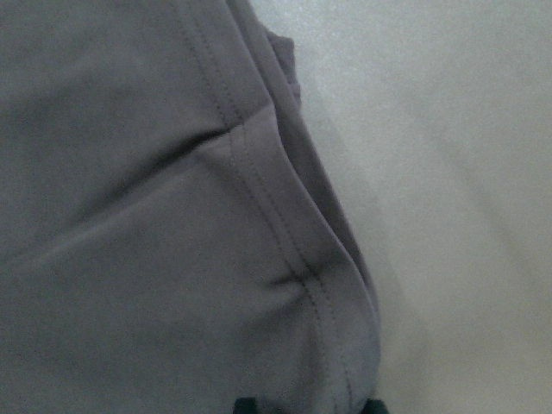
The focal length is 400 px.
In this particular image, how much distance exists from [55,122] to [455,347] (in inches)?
7.10

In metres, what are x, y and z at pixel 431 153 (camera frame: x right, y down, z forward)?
(0.060, -0.020, 0.155)

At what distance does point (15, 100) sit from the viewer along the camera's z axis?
16.6 cm

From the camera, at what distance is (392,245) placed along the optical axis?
0.153 meters

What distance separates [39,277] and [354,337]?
12.2 cm

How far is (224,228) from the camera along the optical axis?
0.505 ft

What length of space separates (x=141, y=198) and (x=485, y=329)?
0.459ft

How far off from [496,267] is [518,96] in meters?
0.067

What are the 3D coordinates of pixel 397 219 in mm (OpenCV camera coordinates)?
(46, 5, 153)

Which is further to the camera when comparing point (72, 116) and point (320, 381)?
point (72, 116)

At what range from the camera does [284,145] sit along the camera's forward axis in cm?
15.3

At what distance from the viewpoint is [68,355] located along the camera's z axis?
15.2 cm

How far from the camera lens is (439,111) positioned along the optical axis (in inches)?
6.15

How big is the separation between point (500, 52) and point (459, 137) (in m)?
0.038

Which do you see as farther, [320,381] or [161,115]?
[161,115]

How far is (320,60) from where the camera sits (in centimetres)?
16.1

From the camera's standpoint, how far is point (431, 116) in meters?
0.156

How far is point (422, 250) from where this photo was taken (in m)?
0.152

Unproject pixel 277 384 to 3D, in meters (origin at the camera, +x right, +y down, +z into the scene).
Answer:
(0.000, 0.064, 0.143)

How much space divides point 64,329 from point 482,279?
0.160 metres
